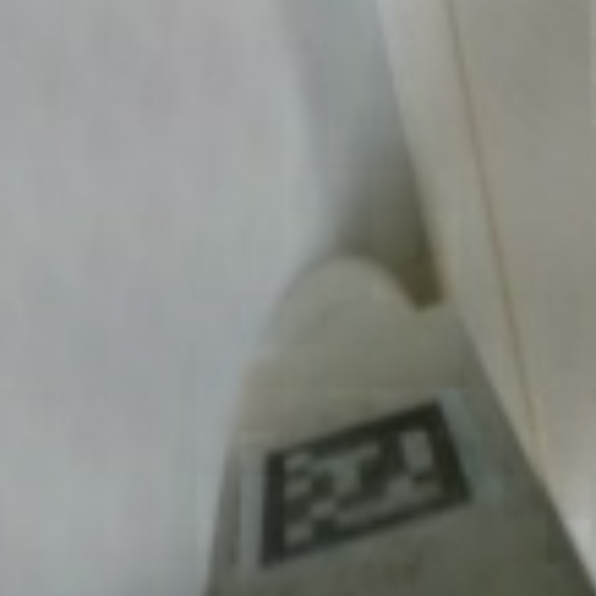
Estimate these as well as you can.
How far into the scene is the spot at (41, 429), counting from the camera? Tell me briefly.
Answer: About 15.1 cm.
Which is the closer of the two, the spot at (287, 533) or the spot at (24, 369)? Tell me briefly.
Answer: The spot at (287, 533) is nearer the lens.
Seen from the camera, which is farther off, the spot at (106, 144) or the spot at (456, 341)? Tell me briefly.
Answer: The spot at (106, 144) is farther.
